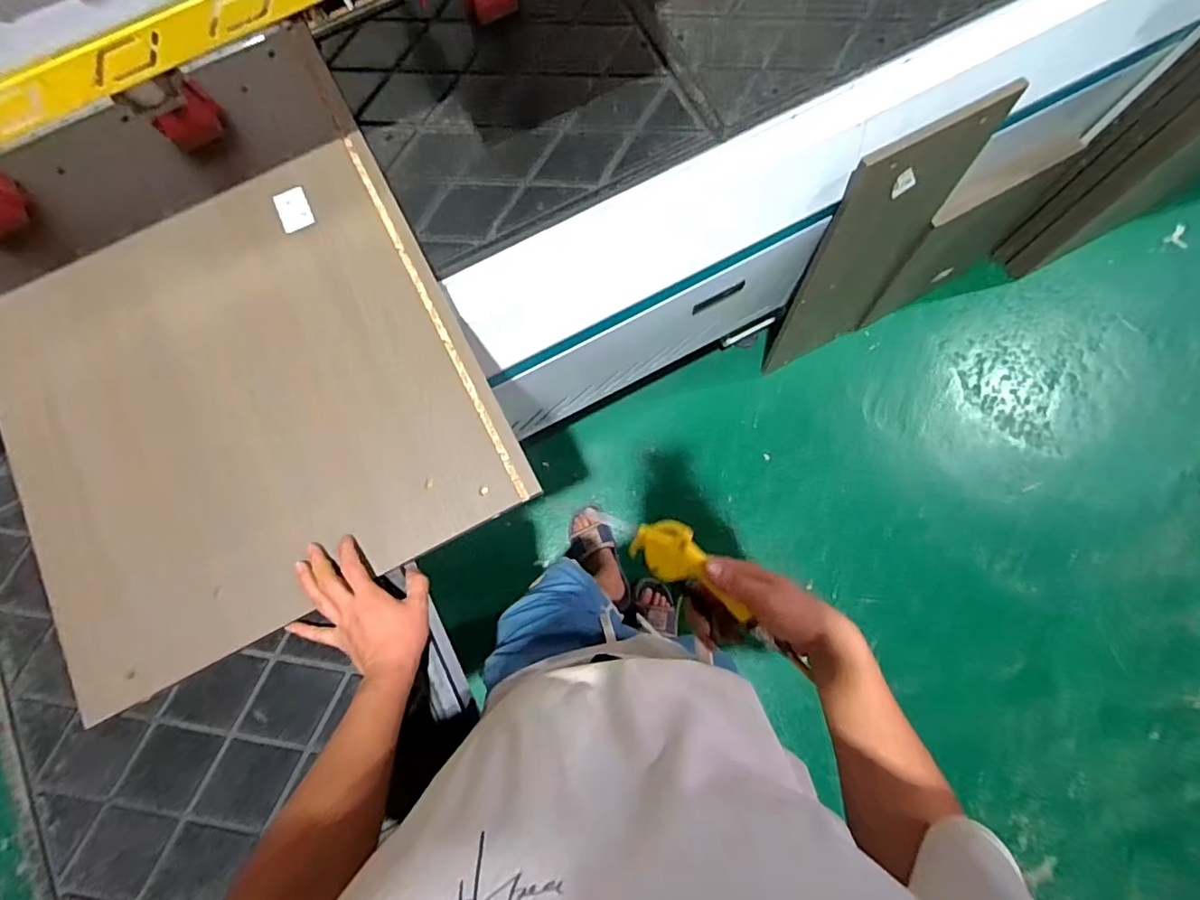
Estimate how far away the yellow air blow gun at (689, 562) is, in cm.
53.5
